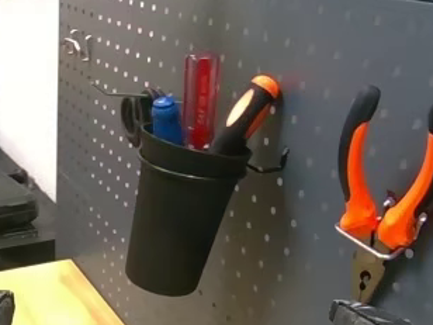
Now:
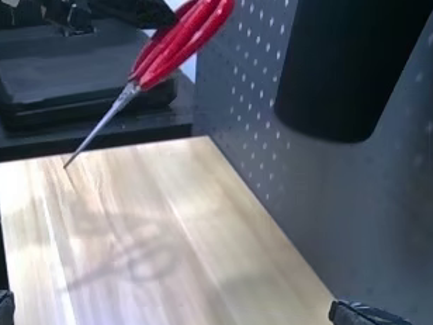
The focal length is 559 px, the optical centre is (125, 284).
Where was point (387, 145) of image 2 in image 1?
[211, 283]
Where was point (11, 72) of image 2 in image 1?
out of view
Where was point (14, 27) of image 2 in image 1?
out of view
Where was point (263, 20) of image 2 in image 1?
[111, 175]
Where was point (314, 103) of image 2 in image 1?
[154, 270]
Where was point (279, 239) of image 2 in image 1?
out of view
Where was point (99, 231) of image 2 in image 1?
out of view
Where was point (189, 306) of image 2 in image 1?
out of view
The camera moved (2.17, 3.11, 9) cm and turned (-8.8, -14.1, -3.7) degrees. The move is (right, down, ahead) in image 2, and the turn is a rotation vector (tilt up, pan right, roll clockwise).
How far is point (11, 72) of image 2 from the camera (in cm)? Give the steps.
Match in image 1: out of view, so can't triangulate
Depth ~ 109.3 cm
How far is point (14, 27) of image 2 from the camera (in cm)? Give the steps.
Match in image 1: out of view, so can't triangulate
Depth ~ 152.1 cm
